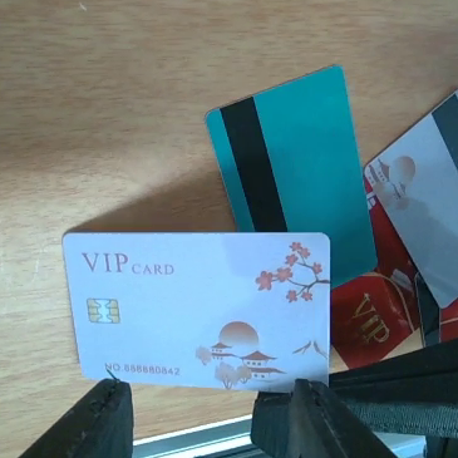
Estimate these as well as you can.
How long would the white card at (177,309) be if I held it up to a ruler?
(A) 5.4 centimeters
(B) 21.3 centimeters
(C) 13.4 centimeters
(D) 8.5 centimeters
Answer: D
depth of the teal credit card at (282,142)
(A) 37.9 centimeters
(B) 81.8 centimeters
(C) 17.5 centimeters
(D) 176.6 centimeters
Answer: C
